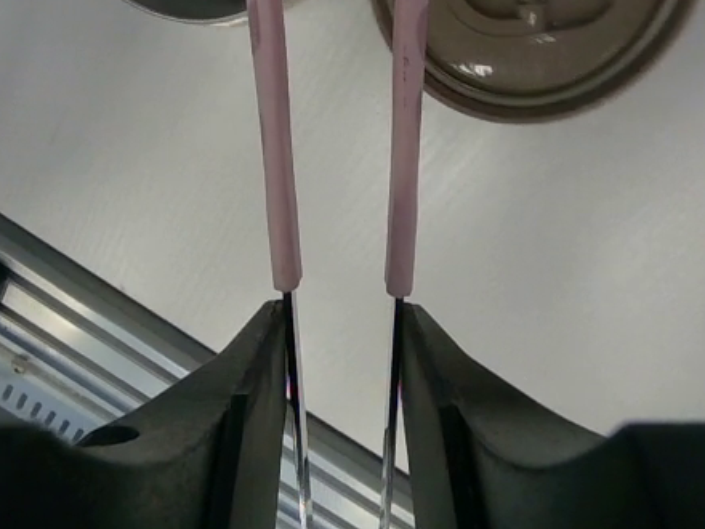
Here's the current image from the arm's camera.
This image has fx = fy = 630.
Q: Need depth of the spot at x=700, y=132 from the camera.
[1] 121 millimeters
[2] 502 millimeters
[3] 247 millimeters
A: 3
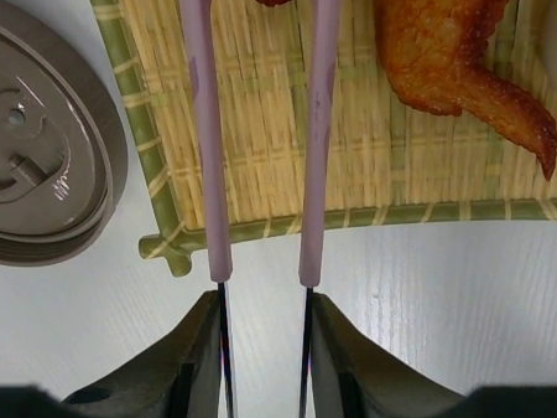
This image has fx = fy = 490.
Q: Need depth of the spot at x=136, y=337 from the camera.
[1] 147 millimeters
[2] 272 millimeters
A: 2
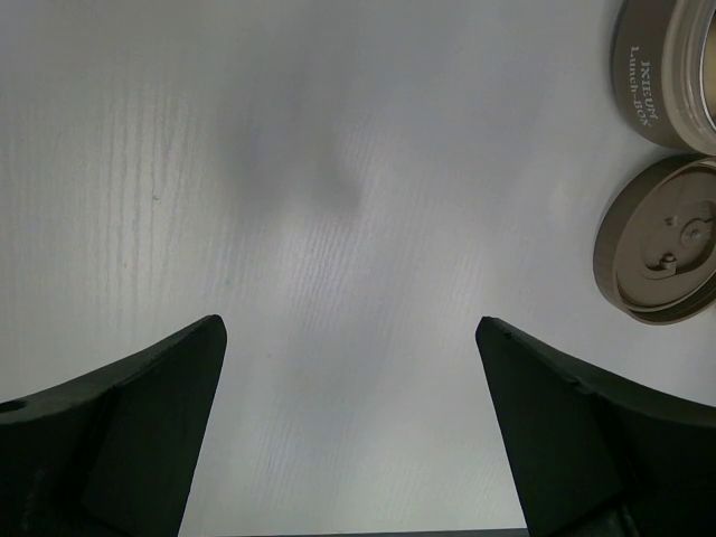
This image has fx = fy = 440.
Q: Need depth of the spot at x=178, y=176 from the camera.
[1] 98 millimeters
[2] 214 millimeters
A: 2
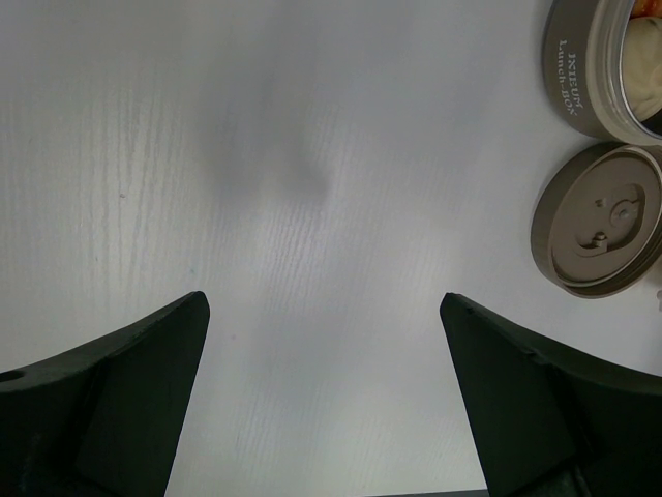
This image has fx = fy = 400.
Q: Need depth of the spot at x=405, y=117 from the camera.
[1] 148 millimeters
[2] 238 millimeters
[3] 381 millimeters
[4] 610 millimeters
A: 2
